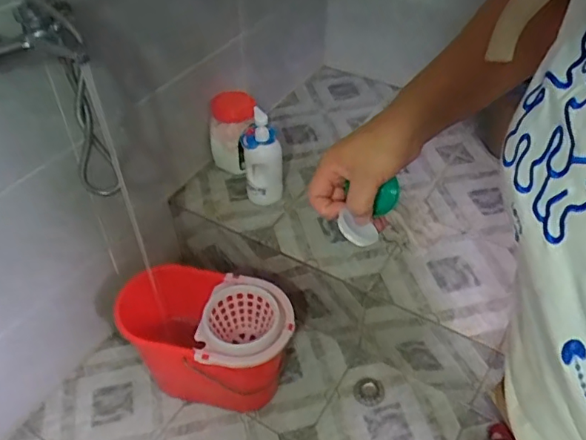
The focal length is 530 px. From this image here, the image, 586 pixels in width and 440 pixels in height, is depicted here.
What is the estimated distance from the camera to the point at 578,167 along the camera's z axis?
0.246m

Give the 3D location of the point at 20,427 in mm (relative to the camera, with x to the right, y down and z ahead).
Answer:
(-614, 467, 1178)

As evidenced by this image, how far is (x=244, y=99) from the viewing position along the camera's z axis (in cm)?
143.5

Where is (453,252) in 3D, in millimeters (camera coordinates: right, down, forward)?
(373, 76, 1226)

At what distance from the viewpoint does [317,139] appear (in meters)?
1.518

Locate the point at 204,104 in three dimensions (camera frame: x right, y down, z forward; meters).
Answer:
(-0.219, -0.288, 1.308)

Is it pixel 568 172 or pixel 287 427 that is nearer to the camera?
pixel 568 172

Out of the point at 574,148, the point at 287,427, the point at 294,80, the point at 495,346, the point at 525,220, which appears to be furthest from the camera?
the point at 294,80

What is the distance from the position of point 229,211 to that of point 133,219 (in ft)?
0.773

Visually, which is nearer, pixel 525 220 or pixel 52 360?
pixel 525 220

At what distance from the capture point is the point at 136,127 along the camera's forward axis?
1.156 meters

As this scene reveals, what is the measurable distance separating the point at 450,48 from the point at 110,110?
78.9 cm

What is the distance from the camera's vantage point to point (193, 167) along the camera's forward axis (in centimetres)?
138.0

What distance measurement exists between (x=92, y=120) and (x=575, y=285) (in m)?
0.868

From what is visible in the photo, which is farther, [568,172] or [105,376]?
[105,376]

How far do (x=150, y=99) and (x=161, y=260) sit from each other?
1.535 ft

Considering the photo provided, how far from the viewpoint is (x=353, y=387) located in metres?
1.265

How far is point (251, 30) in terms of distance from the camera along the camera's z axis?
1.272 metres

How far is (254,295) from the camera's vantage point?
1.147 meters

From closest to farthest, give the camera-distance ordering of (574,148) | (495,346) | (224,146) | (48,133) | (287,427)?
(574,148)
(48,133)
(495,346)
(287,427)
(224,146)

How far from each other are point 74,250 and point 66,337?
0.765 feet

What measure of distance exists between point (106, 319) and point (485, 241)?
0.955m

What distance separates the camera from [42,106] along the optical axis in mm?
924
